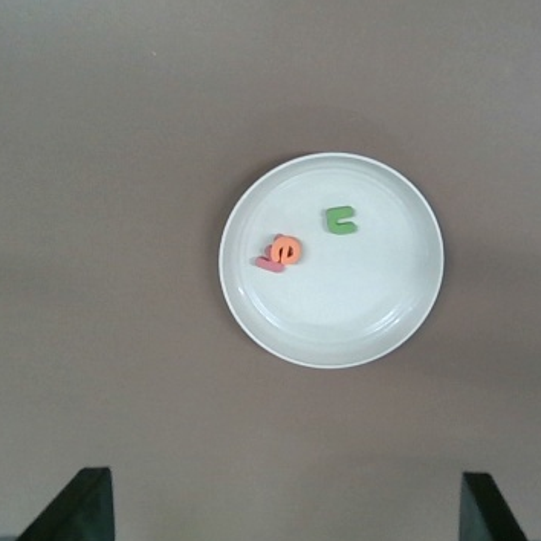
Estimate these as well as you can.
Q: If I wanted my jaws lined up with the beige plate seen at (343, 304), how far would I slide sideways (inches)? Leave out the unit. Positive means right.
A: 1.0
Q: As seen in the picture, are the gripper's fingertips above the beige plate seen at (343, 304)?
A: no
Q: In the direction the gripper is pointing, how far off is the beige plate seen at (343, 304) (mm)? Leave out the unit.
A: 392
